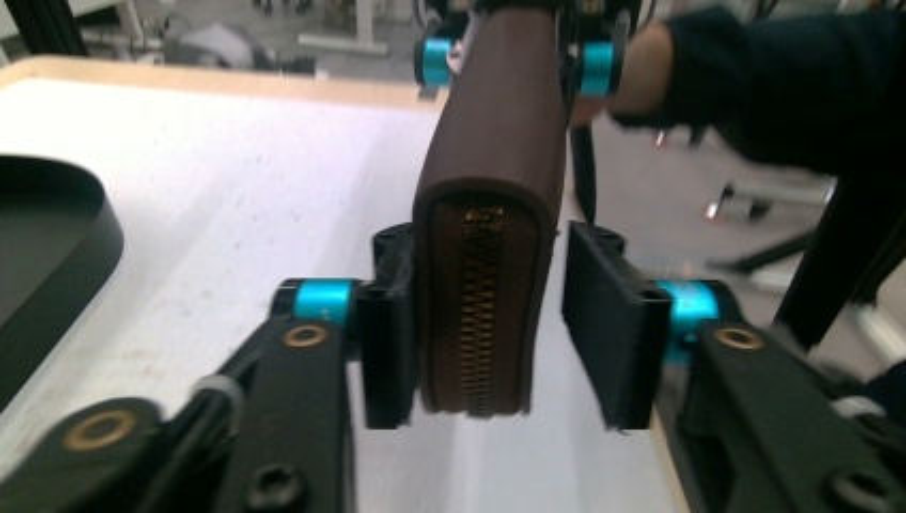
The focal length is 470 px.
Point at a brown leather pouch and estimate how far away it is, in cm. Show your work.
Position in the image: (486, 210)
Opposite edges: (415, 199), (557, 220)
Size in the image = √((557 − 415)² + (220 − 199)²) = 144 px
Real size ≈ 2.7 cm
Distance from the camera = focal length × real size ÷ size in the image = 470 × 2.7 ÷ 144 = 8.8 cm
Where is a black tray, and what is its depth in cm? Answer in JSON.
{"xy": [60, 234], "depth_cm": 27.6}
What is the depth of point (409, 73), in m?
2.321
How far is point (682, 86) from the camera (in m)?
0.284
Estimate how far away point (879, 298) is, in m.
1.397
